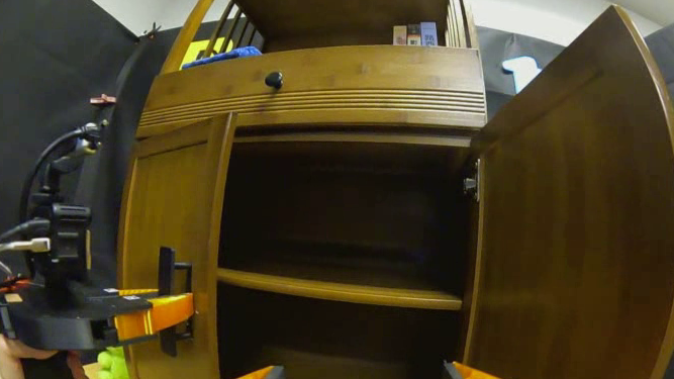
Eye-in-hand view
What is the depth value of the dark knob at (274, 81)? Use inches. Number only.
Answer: 17.2
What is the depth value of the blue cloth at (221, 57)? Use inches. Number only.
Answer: 22.1
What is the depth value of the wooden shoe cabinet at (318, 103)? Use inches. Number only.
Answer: 16.9
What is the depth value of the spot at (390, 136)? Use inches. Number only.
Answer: 16.0
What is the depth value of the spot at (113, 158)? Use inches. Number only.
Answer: 39.7
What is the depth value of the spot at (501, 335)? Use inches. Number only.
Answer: 8.8
